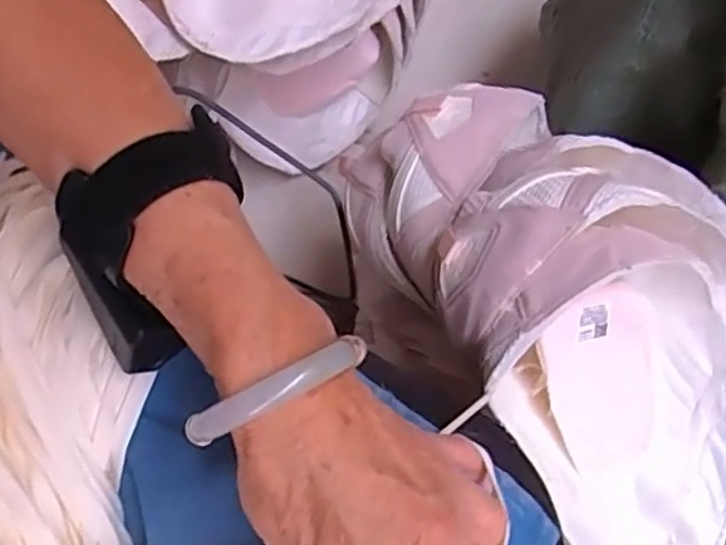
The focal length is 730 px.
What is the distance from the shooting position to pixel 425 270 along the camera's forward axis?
471 millimetres

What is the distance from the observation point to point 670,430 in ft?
1.530

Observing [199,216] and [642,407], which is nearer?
[199,216]

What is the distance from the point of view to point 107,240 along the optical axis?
0.258 m

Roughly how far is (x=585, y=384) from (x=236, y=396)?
0.287m

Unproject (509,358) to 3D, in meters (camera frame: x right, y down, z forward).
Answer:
(0.077, 0.045, 0.383)

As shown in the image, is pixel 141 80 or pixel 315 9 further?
pixel 315 9

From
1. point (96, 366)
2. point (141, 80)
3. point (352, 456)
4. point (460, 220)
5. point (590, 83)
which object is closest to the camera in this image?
point (352, 456)

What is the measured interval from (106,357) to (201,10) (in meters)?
0.345

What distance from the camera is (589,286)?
1.252 ft

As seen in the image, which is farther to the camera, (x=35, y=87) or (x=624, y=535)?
(x=624, y=535)

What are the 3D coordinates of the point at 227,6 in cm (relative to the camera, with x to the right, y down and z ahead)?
(-10.4, -20.3, 57.1)

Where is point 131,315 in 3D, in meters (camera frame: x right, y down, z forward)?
(-0.092, 0.017, 0.289)

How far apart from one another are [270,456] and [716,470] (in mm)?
352

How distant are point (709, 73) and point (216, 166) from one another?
0.397m

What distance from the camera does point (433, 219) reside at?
1.517ft

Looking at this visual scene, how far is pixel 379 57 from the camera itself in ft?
2.436

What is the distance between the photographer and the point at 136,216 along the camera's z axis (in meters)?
0.244

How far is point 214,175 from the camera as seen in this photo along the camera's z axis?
0.835ft

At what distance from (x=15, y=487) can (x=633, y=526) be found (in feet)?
1.165

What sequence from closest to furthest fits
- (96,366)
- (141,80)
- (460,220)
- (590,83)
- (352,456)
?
(352,456)
(141,80)
(96,366)
(460,220)
(590,83)

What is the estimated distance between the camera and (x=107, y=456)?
1.021ft

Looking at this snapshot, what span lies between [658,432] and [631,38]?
0.269 meters
